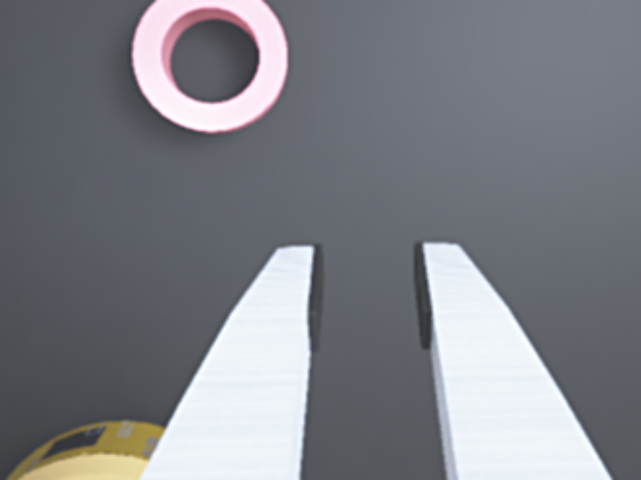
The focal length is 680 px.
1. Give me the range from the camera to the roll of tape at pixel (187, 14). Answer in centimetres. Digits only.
22.5
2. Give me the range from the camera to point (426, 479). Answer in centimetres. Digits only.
25.1
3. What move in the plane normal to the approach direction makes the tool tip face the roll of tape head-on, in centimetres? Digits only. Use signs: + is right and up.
(-5.8, 0.9)
